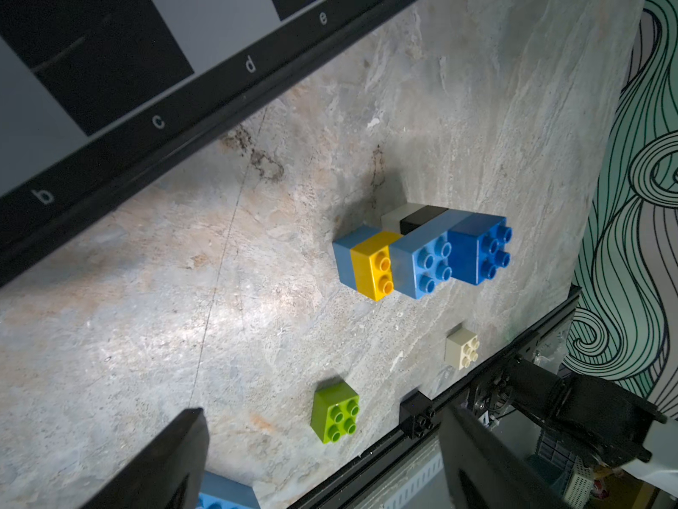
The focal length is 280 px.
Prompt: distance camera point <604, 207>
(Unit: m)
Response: 0.573 metres

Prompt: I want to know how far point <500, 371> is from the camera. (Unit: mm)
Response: 427 millimetres

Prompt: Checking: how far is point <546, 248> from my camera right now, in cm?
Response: 45.1 centimetres

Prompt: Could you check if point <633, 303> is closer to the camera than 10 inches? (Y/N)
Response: N

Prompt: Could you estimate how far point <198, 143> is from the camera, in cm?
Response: 10.0 centimetres

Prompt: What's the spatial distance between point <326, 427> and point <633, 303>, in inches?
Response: 26.6 inches

